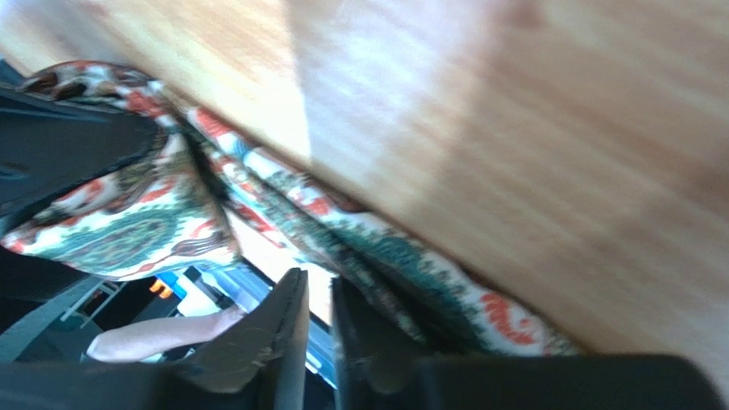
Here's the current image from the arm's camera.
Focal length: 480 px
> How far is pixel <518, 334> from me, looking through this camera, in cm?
8.5 cm.
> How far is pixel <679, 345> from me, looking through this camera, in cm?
6.4 cm.
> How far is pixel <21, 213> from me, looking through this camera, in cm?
11.6 cm.
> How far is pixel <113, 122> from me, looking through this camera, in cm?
12.4 cm.
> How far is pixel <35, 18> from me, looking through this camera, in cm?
17.0 cm.
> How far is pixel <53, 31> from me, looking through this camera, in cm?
16.7 cm.
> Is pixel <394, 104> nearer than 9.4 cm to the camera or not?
Yes
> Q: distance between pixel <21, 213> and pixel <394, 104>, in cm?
Around 10.7 cm, point to point.
